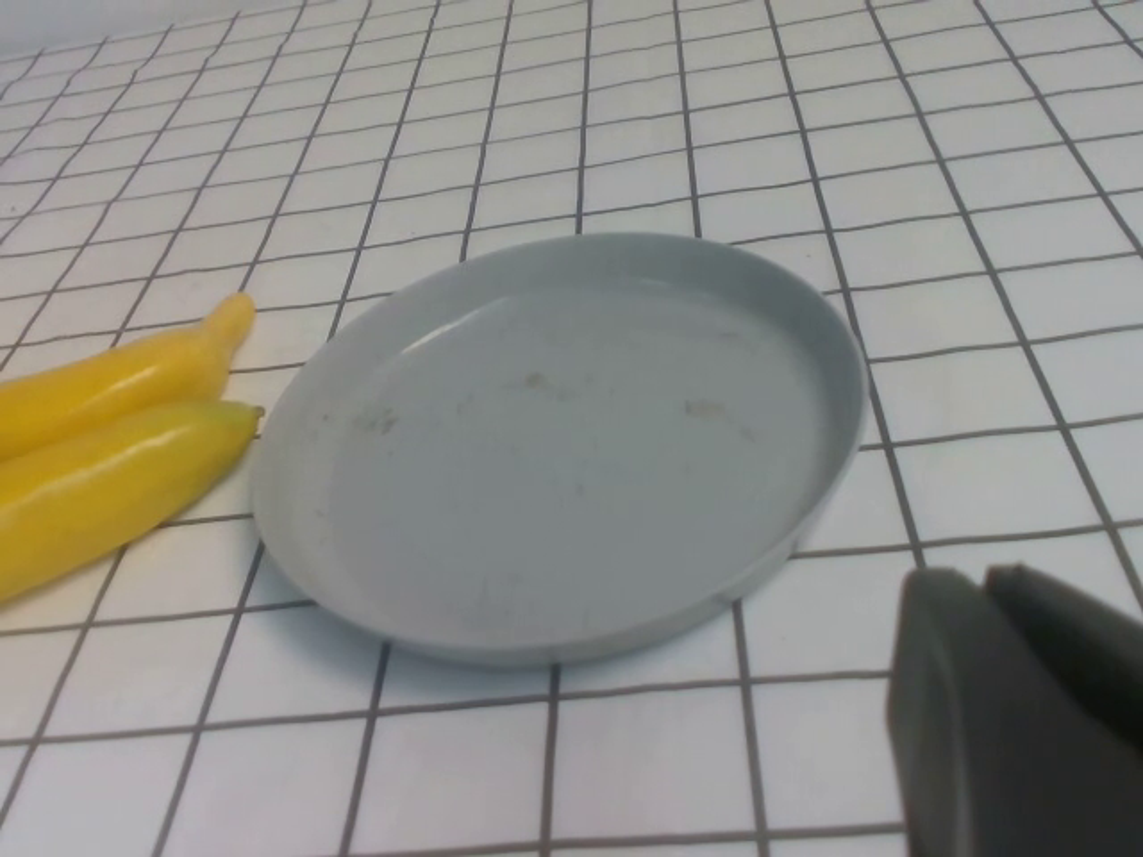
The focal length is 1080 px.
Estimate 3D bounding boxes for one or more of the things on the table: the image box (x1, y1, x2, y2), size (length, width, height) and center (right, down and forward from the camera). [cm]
gray plate: [254, 234, 866, 666]; [18.6, 18.4, 1.6]; [-0.4, -0.2, 35.6] cm

